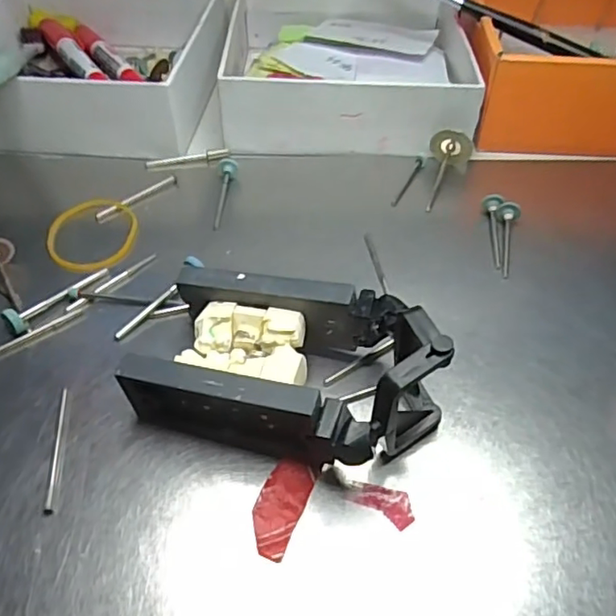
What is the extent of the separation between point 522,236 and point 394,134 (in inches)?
3.37

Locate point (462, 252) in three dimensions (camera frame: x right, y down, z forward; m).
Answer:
(0.068, -0.024, 0.256)

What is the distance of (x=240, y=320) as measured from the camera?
20.1 centimetres

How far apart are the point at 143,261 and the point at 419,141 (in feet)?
0.503

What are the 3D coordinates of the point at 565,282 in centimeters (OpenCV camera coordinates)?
(10.9, -1.1, 24.4)

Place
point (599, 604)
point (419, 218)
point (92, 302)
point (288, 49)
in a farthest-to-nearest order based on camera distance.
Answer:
point (288, 49) → point (419, 218) → point (92, 302) → point (599, 604)

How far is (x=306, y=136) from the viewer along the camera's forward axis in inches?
12.10

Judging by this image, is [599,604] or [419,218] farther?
[419,218]

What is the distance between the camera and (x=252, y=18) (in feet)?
1.267

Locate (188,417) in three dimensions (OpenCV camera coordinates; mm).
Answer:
(-38, 35, 185)

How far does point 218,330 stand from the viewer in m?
0.201

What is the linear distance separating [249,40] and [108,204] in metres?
0.181

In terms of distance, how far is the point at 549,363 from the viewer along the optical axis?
212mm

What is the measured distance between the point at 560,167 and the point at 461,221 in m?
0.088

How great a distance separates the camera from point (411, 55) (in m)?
0.338

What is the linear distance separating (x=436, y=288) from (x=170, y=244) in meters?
0.116

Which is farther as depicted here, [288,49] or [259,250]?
[288,49]

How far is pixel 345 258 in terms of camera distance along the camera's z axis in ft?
0.833

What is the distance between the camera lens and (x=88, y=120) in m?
0.298

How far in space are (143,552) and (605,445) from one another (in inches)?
5.78

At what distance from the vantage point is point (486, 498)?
6.95 inches

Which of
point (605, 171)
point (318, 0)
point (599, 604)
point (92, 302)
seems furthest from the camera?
point (318, 0)

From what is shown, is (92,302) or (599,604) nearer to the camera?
(599,604)
